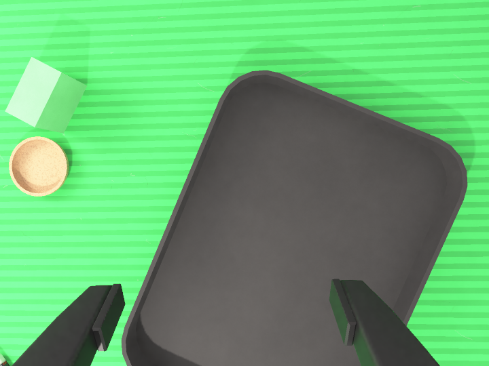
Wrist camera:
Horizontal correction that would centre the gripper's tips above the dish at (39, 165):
211 mm
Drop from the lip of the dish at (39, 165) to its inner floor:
7 mm
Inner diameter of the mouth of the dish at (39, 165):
52 mm
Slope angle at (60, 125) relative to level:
90 deg
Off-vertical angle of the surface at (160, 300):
90 deg
